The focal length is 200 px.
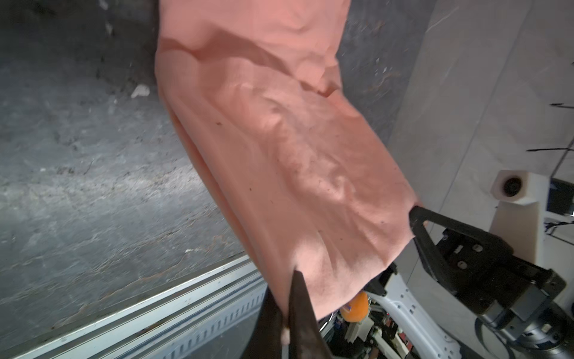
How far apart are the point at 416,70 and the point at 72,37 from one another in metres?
0.730

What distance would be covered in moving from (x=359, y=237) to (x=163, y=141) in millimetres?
185

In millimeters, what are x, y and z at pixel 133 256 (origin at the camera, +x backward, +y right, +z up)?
(-192, -146, -76)

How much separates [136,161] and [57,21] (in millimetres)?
90

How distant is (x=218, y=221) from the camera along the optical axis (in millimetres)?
249

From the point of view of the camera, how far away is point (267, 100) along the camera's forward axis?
18.8 cm

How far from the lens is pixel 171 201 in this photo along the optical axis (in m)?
0.200

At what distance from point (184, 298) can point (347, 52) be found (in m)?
0.403

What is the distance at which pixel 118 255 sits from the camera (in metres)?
0.182

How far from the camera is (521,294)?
0.509 ft

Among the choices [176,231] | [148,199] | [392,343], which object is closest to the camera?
[148,199]

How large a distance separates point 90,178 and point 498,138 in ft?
2.479

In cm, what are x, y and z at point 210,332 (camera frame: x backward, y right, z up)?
(-31.0, -11.9, -23.2)

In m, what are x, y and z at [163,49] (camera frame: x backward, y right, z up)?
(-0.147, -0.091, 0.084)

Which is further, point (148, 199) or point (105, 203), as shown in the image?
point (148, 199)

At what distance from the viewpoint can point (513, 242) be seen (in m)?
0.180

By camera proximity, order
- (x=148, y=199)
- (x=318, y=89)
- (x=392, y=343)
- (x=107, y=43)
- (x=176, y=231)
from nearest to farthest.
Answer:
1. (x=107, y=43)
2. (x=148, y=199)
3. (x=176, y=231)
4. (x=318, y=89)
5. (x=392, y=343)

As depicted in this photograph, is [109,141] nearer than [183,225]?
Yes

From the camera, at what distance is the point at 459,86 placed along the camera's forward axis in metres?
0.533

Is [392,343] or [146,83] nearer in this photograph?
[146,83]

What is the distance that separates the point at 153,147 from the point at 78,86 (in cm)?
5.7

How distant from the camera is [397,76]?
49.1 centimetres

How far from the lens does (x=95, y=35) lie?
0.424 feet
